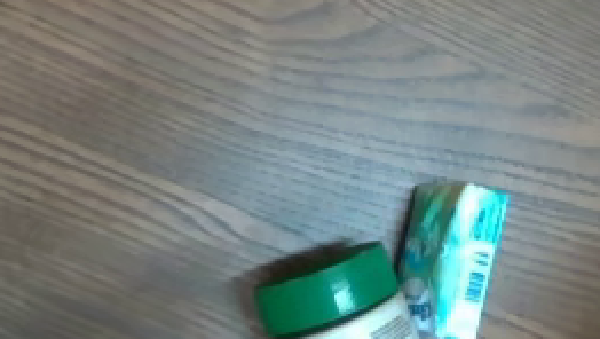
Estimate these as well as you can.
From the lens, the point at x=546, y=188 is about 0.412 metres away.
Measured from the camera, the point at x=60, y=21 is 0.381 metres away.
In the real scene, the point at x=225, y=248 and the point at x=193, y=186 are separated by 0.036 metres, point to point.
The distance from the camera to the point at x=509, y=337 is 0.401 metres.
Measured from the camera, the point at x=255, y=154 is 0.389 metres away.
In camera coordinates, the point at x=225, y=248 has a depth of 0.383 metres.
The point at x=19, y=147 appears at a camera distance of 0.373 metres.
